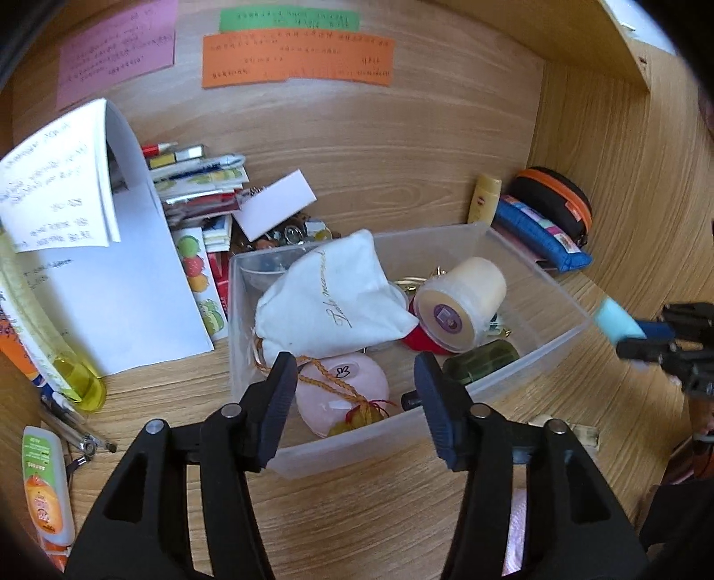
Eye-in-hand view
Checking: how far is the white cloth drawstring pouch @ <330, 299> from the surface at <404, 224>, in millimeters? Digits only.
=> 249
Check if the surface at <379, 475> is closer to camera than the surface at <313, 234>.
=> Yes
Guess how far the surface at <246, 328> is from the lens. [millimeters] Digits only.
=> 172
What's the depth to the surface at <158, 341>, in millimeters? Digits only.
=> 184
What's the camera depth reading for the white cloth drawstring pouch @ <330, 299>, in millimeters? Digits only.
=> 175
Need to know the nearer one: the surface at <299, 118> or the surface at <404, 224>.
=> surface at <299, 118>
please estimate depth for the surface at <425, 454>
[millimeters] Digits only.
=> 162
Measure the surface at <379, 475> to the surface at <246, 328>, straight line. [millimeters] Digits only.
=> 132
